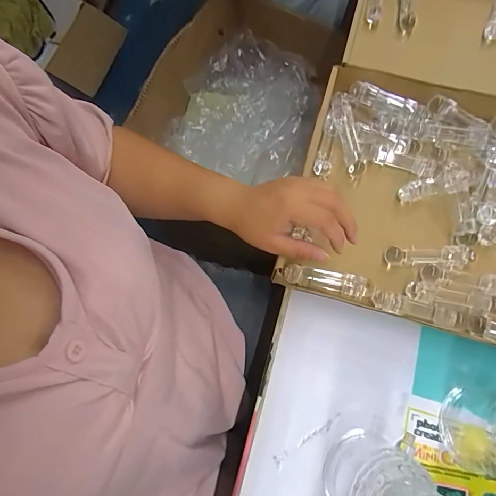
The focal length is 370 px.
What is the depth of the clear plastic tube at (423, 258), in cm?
40.8
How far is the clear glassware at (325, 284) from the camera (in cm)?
40.5
